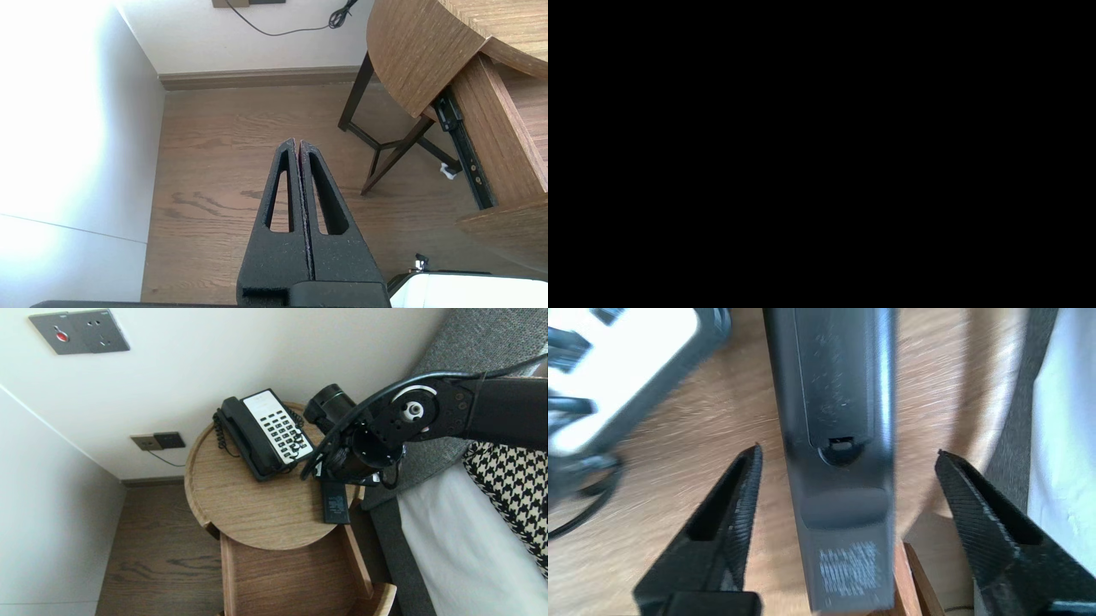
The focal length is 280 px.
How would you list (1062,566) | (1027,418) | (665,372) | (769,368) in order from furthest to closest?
(1027,418) → (769,368) → (665,372) → (1062,566)

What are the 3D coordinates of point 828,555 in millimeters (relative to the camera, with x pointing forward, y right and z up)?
(112, 2, -37)

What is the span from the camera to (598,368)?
8.2cm

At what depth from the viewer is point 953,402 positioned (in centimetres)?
12.4

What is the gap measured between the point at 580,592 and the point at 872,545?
18.0cm

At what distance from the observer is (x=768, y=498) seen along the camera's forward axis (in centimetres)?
14.3

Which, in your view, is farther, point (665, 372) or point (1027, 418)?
point (1027, 418)

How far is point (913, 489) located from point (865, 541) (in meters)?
0.048

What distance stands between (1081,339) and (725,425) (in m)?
0.418

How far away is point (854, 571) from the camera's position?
4.50 inches

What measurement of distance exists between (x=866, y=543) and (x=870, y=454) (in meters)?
0.037

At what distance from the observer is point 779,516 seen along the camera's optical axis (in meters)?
0.147

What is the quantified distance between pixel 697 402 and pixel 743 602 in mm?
93

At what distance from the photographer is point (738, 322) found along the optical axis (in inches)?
4.25

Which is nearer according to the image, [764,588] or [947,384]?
[947,384]

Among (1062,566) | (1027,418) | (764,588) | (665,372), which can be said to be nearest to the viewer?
(1062,566)

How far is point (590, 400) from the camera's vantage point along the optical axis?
86 millimetres

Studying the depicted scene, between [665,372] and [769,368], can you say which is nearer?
[665,372]

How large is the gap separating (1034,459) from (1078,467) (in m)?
0.070

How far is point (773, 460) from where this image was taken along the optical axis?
135mm

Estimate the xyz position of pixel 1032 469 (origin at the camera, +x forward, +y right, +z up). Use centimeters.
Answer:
(44.7, 34.0, -1.1)

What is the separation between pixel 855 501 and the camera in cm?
10.5

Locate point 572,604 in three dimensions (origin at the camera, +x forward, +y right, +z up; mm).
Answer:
(169, -154, -87)
